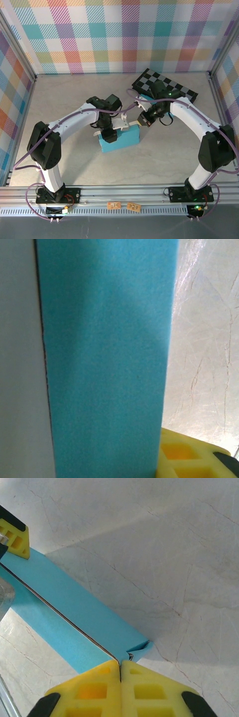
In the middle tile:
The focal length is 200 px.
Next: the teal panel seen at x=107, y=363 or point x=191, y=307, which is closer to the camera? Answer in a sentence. The teal panel seen at x=107, y=363 is closer.
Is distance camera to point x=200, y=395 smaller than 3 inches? No.
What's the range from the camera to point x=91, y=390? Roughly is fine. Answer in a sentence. Point x=91, y=390 sits about 2 inches away.
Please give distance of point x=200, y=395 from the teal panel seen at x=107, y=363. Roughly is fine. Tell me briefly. approx 7 inches
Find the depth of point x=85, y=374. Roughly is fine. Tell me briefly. Looks like 2 inches.
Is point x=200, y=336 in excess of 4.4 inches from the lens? Yes.
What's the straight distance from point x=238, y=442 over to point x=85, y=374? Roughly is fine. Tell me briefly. About 10 inches.
